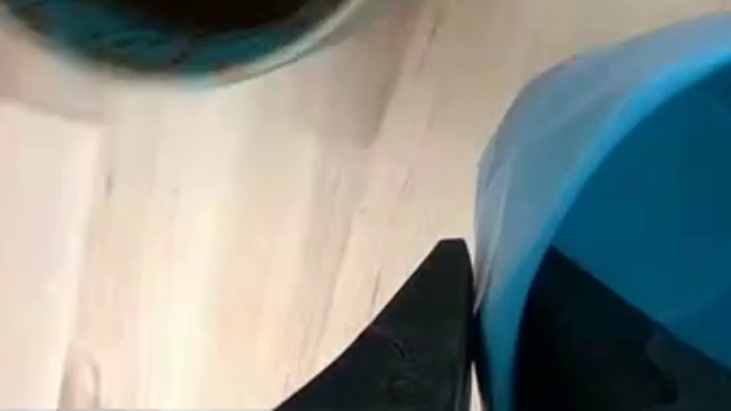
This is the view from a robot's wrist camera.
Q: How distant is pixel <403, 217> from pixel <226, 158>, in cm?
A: 6.4 cm.
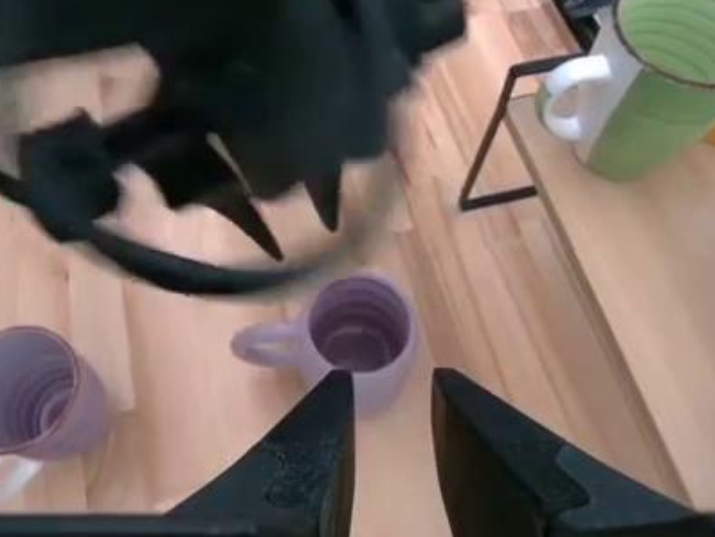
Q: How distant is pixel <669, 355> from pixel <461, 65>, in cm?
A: 41.3 cm.
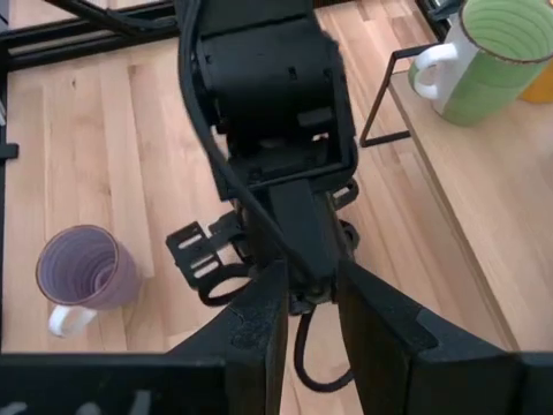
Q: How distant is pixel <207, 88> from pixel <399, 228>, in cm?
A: 39.3 cm.
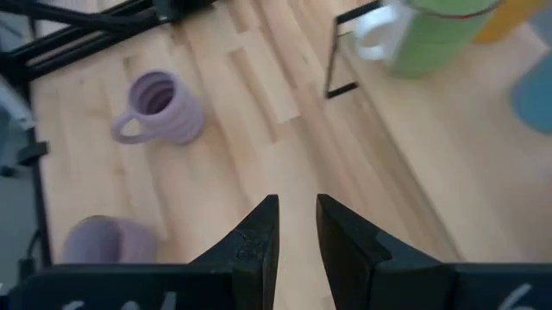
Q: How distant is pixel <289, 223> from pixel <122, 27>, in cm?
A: 49.4 cm.
